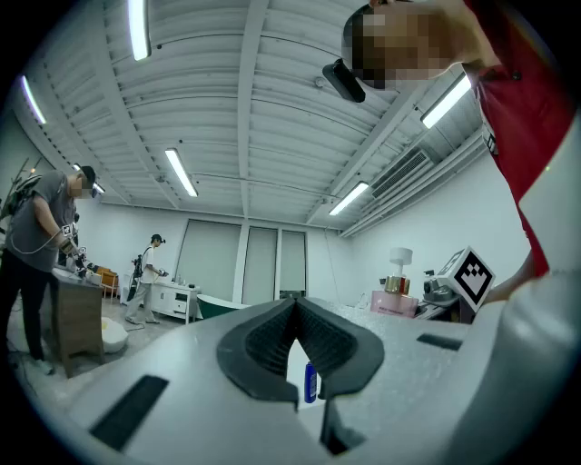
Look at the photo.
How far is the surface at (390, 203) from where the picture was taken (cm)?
Estimated at 270.5 cm.
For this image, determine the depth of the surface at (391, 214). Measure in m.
The depth is 3.026 m.
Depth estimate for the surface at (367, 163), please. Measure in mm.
Somewhere near 2150 mm.
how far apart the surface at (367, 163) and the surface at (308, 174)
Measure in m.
It's about 1.124 m.
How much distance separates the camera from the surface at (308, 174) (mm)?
2528 mm, roughly.
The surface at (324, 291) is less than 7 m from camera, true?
yes
